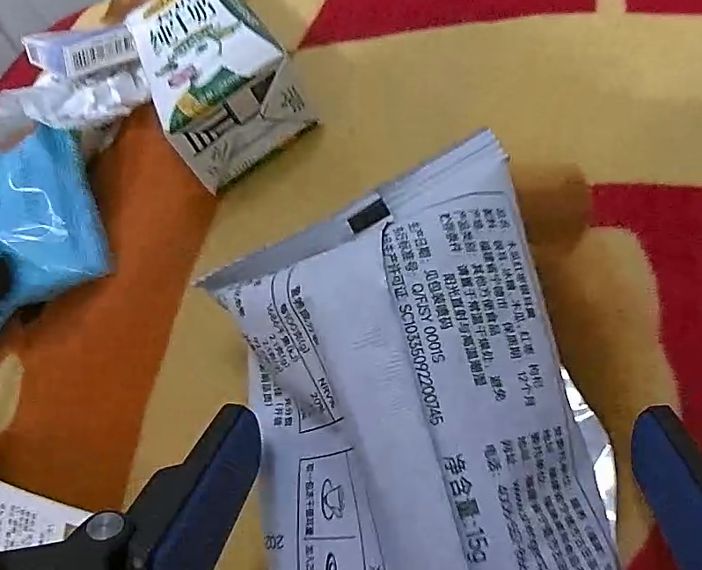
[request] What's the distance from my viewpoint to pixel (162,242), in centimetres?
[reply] I'd say 19.3 centimetres.
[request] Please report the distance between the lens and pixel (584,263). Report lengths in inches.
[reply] Its depth is about 5.2 inches.
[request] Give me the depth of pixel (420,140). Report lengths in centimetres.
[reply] The camera is 17.0 centimetres from pixel (420,140).
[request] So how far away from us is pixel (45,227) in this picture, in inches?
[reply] I'd estimate 7.6 inches.
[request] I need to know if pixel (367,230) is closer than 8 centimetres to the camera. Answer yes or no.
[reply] no
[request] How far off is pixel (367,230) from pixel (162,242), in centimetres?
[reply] I get 10.5 centimetres.
